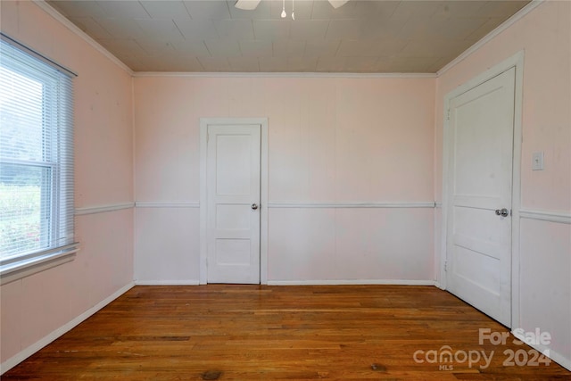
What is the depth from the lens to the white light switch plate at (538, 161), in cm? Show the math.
Edge pixels: (537, 152), (537, 170)
Physical size parallel to the image plane ≈ 13.0 cm
Apparent size = 170 - 152 = 18 px
Focal length ≈ 260 px
Depth = focal length · physical size / apparent size = 260 · 13.0 / 18 = 187.8 cm
